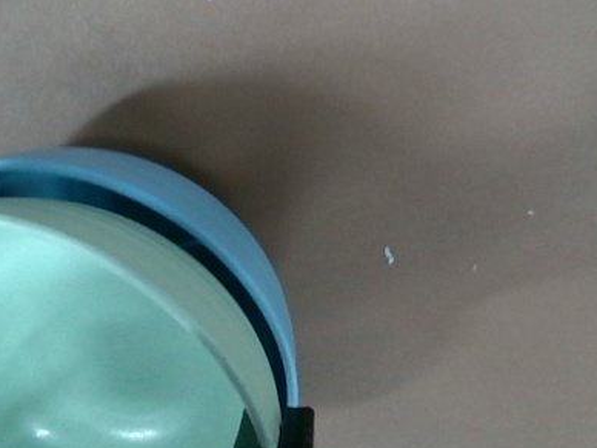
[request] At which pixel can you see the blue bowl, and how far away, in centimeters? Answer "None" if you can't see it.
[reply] 208,220, 16.6 cm
